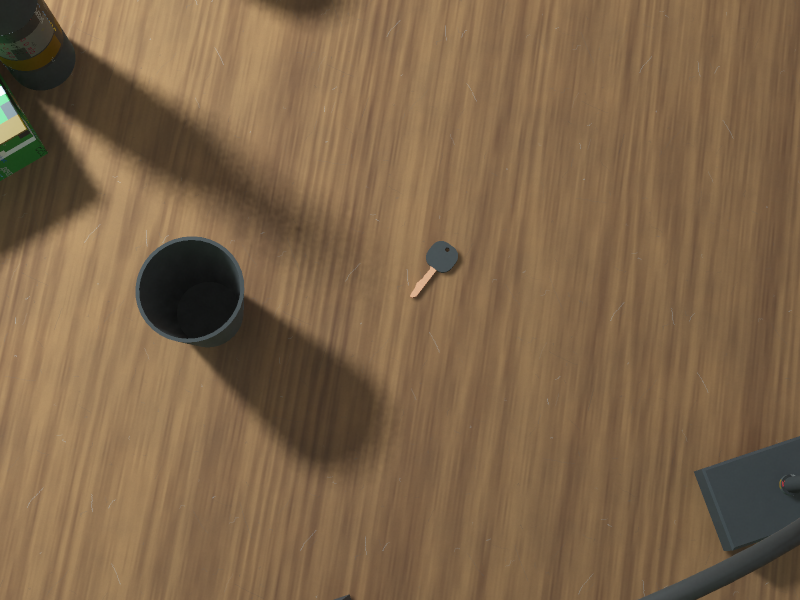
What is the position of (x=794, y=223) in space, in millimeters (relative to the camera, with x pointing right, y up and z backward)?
(348, 67, -1035)

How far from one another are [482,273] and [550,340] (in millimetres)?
83

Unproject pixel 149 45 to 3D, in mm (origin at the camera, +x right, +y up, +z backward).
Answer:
(-229, 232, -1071)

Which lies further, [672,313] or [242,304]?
[672,313]

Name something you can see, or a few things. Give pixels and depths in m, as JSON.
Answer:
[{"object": "key", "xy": [437, 263], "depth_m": 1.024}]

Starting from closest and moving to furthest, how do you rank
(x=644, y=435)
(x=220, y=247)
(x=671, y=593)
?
1. (x=671, y=593)
2. (x=220, y=247)
3. (x=644, y=435)

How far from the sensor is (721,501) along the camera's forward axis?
3.127 ft

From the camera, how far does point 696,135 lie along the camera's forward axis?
105.2 centimetres

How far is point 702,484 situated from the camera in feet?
3.190

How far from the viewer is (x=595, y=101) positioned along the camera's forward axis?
105.9 cm

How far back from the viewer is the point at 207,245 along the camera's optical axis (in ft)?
3.082

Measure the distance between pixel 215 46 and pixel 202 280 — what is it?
0.727 ft

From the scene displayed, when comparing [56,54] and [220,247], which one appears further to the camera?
[56,54]

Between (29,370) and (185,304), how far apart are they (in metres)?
0.144

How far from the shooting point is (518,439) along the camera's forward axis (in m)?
0.994

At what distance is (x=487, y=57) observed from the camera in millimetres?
1069

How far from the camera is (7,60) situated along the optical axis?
1001mm

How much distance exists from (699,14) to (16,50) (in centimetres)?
60.6
